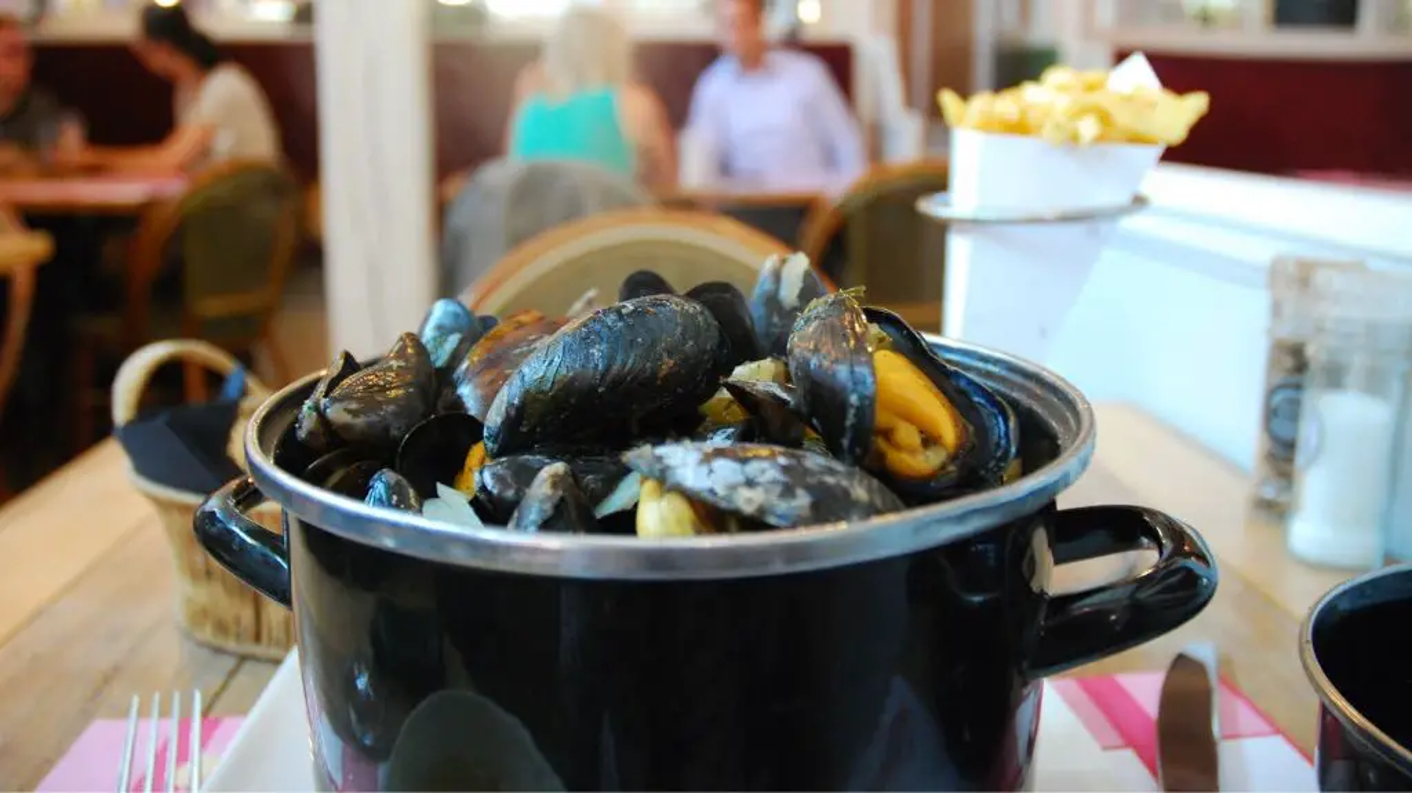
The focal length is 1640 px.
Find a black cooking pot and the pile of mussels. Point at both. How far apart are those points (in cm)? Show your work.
Black cooking pot: pixel (705, 630), depth ~ 34.9 cm
Pile of mussels: pixel (661, 413), depth ~ 42.6 cm
Gap across the image ~ 4.7 cm
Depth gap = 42.6 - 34.9 = 7.7 cm
Straight-line distance = sqrt(gap across the image**2 + depth gap**2) = sqrt(4.7**2 + 7.7**2) = 9.0 cm
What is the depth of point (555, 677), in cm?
35.5
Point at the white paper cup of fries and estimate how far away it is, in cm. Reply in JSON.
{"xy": [1045, 178], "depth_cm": 68.7}
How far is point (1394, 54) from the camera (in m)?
0.89
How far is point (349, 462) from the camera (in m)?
0.43
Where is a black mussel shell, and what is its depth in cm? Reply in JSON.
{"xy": [767, 483], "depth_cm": 36.7}
